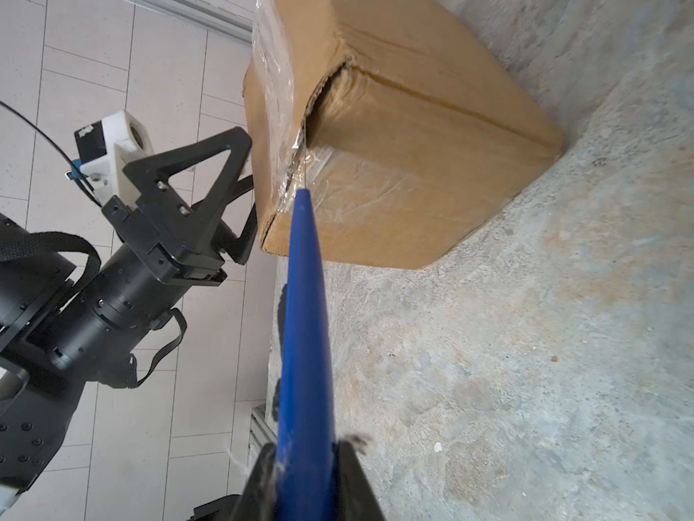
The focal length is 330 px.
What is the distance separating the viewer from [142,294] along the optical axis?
0.709 feet

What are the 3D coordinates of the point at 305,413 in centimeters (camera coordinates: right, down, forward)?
(-1.0, 3.3, 7.4)

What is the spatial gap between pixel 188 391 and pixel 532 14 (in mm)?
690

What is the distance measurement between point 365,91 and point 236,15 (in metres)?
0.682

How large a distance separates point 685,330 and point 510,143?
114 millimetres

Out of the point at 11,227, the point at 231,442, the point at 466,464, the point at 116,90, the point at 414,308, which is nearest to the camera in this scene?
the point at 11,227

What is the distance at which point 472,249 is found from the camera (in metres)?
0.273

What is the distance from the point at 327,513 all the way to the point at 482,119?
18.0cm

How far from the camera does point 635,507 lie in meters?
0.179

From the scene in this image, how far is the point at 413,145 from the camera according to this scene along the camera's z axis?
0.176 metres

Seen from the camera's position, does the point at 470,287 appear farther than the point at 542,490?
Yes

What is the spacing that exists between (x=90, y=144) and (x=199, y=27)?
556mm

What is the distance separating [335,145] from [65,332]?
0.218 m

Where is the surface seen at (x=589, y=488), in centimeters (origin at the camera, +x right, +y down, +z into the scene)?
(12.9, 11.5, 19.5)

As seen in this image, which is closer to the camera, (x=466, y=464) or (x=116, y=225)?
(x=116, y=225)

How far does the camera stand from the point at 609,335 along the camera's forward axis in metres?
0.197

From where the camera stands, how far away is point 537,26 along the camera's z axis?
0.253 m

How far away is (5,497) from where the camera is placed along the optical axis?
0.189m

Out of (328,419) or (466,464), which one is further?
(466,464)

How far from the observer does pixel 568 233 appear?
0.220 metres

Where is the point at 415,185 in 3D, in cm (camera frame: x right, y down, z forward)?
(3.8, -4.1, 20.5)

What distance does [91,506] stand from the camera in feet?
1.694

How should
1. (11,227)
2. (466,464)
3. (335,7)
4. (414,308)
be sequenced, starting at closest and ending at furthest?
1. (335,7)
2. (11,227)
3. (466,464)
4. (414,308)
